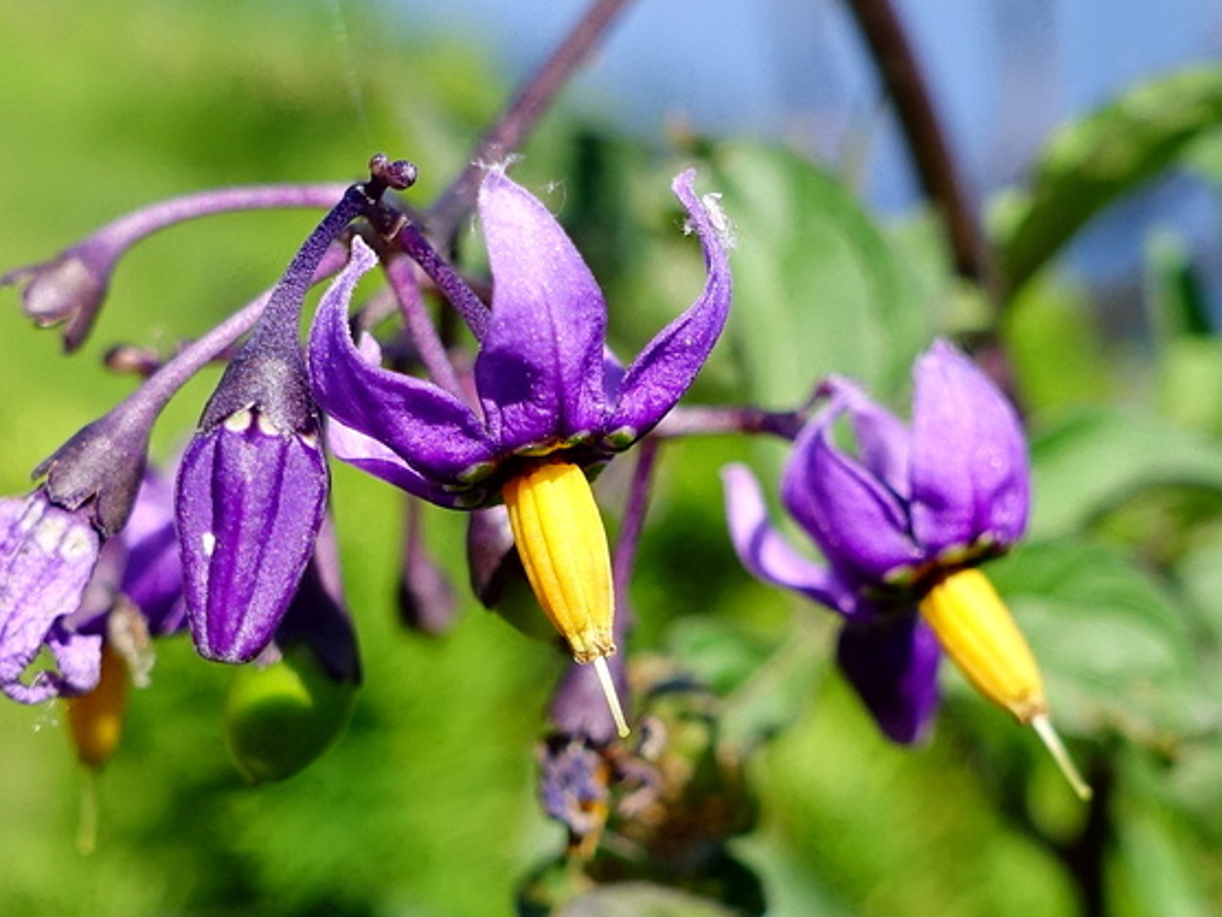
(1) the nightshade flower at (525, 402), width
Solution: 1.1cm
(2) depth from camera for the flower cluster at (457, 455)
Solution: 7.3cm
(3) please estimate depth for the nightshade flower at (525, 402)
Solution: 7.2cm
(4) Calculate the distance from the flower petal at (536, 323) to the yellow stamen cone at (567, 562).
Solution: 0.7cm
